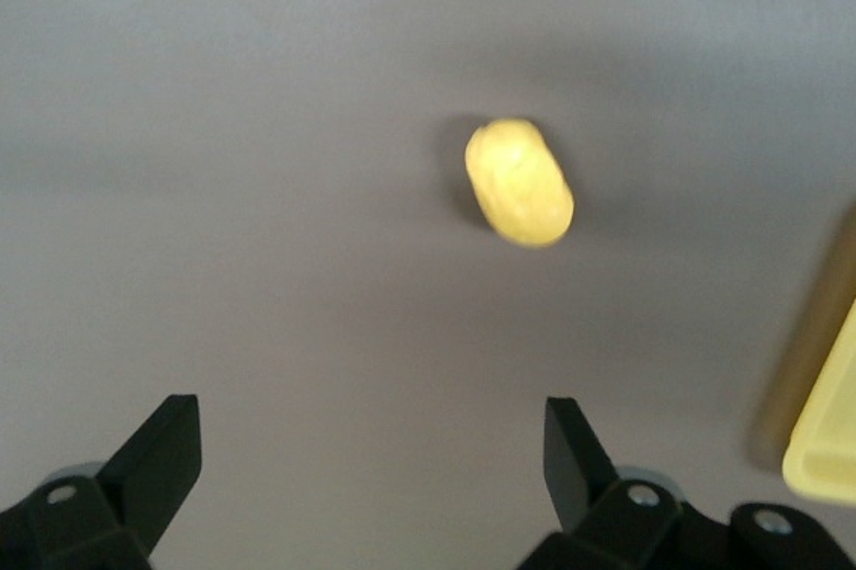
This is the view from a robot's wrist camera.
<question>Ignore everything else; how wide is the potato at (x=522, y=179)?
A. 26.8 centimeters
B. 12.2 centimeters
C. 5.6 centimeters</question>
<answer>C</answer>
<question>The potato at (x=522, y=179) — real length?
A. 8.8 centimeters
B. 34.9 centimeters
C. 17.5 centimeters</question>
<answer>A</answer>
